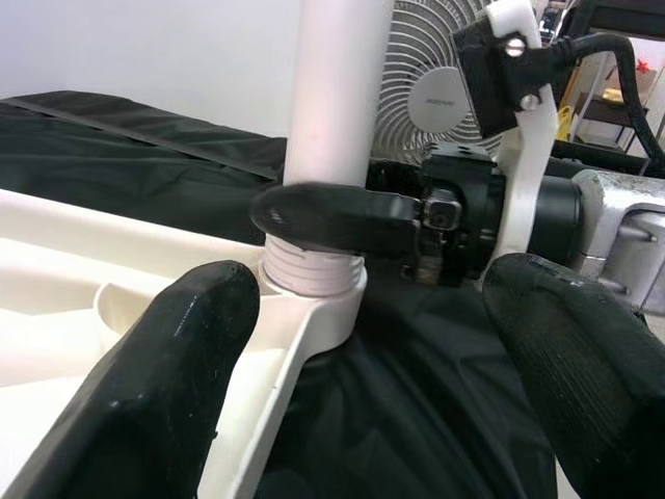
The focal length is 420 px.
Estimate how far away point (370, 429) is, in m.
0.170
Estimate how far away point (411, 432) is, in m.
0.173
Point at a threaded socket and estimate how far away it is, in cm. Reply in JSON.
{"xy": [312, 277], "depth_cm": 19.7}
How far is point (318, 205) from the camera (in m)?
0.171
